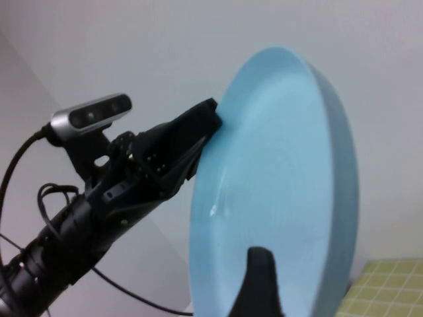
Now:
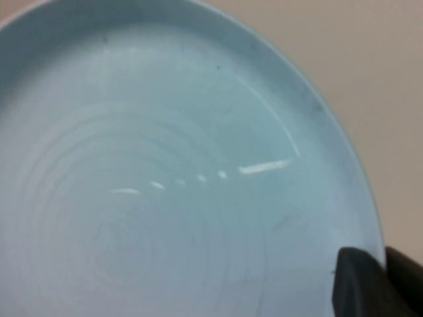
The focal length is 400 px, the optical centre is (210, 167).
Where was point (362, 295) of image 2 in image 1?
on the gripper
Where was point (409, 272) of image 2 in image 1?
on the gripper
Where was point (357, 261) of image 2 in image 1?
on the gripper
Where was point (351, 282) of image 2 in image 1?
on the gripper
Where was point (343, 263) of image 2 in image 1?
on the gripper
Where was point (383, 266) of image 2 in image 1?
on the gripper
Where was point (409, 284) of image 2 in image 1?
on the gripper
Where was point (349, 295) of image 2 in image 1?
on the gripper
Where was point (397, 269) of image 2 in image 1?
on the gripper
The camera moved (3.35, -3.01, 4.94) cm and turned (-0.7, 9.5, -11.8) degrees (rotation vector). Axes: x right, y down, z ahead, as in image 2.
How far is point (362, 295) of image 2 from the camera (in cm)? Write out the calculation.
In image 1: it moves with the camera, so can't triangulate
Estimated depth: about 9.0 cm
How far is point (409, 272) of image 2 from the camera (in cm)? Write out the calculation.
In image 1: it moves with the camera, so can't triangulate
Estimated depth: about 9.8 cm
